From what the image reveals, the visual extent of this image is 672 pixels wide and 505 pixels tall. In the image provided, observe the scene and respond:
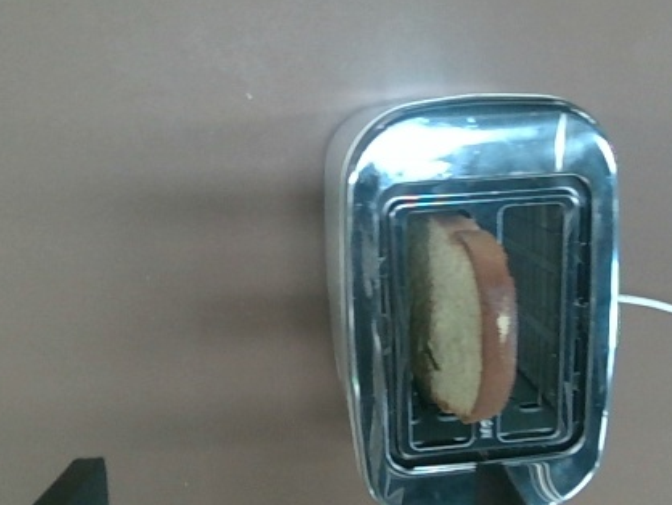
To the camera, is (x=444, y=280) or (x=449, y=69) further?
(x=449, y=69)

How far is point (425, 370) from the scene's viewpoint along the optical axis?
0.356 metres

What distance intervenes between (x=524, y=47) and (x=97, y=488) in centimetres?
46.3

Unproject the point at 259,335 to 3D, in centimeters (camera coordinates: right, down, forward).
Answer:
(-6.5, 7.0, 52.8)

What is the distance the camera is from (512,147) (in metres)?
0.327

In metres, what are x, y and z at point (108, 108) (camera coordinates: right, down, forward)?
(-0.176, -0.112, 0.481)

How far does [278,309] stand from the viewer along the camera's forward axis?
525 millimetres

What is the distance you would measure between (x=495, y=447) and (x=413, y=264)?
12.0cm

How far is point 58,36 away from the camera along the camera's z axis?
1.534 feet

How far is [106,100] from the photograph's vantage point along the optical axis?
0.480 meters

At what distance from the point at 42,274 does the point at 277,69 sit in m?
0.250

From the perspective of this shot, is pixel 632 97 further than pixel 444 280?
Yes

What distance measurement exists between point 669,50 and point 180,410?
509 millimetres

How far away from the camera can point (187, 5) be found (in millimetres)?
471

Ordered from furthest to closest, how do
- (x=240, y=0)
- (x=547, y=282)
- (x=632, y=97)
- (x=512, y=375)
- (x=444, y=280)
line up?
1. (x=632, y=97)
2. (x=240, y=0)
3. (x=547, y=282)
4. (x=444, y=280)
5. (x=512, y=375)

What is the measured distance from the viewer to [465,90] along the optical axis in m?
0.500

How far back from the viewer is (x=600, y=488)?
1.929ft

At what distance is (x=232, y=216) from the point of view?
505 mm

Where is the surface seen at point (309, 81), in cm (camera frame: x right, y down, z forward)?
(-2.1, -13.5, 48.9)

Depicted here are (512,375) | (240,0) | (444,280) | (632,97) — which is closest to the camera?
(512,375)

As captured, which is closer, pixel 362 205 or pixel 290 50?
pixel 362 205

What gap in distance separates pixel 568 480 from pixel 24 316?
0.426 metres

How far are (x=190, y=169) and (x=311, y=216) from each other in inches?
4.06
